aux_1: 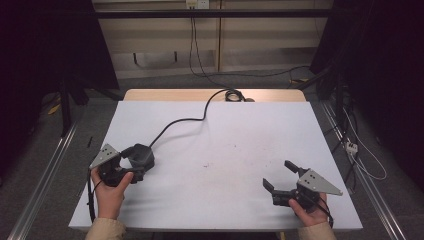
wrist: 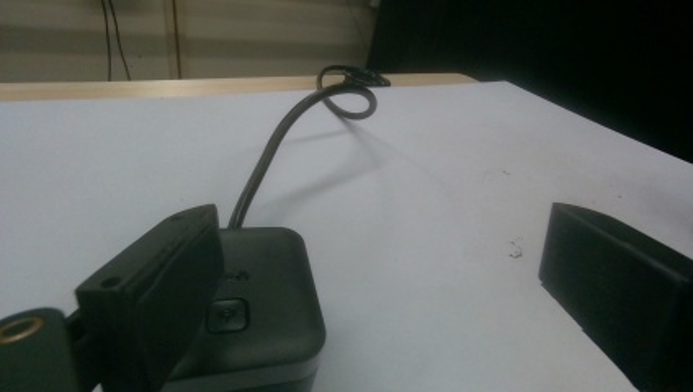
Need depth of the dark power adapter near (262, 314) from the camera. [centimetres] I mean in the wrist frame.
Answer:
roughly 11.5 centimetres
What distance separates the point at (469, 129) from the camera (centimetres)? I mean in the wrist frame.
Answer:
roughly 43.8 centimetres
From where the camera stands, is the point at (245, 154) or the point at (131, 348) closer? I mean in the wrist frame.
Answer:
the point at (131, 348)
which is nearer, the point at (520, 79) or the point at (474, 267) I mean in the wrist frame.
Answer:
the point at (474, 267)
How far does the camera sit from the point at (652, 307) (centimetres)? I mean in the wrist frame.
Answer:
roughly 6.3 centimetres
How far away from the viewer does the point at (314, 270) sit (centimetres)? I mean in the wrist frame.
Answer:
roughly 21.3 centimetres
